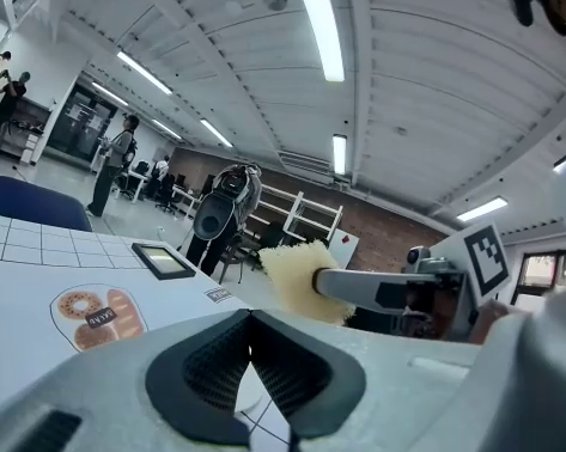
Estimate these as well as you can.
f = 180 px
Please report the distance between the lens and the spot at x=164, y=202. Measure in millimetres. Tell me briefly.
The spot at x=164, y=202 lies at roughly 4074mm from the camera.
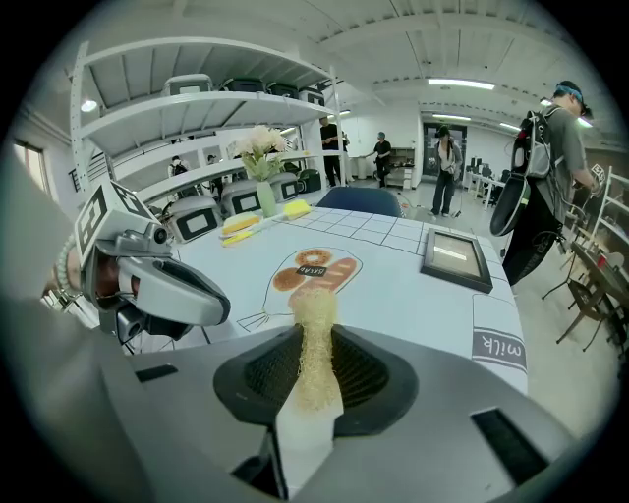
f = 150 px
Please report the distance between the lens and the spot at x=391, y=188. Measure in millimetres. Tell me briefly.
The spot at x=391, y=188 lies at roughly 3912mm from the camera.
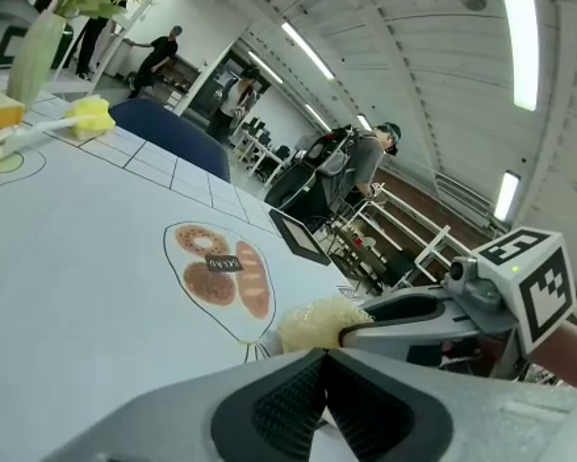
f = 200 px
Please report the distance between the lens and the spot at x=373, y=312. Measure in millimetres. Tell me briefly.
The spot at x=373, y=312 lies at roughly 168mm from the camera.
